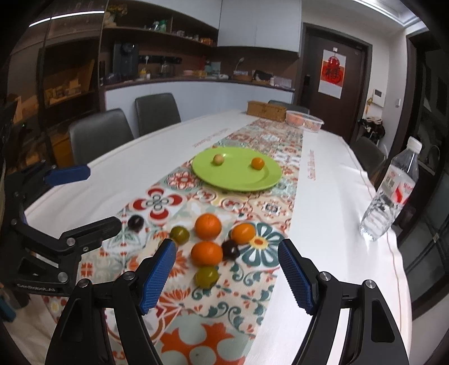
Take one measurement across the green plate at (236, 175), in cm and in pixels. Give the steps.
Physical span: about 21.2 cm
Opposite edges: (192, 164), (281, 174)
Apparent span = sqrt((281 - 192)^2 + (174 - 164)^2) = 90 px
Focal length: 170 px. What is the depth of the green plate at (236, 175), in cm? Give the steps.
Depth = focal length * physical span / apparent span = 170 * 21.2 / 90 = 40.0 cm
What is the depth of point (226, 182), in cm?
37.1
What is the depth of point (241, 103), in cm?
191.2
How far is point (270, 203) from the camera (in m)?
0.332
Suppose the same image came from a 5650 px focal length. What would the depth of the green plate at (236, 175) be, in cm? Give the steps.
Depth = focal length * physical span / apparent span = 5650 * 21.2 / 90 = 1330.9 cm
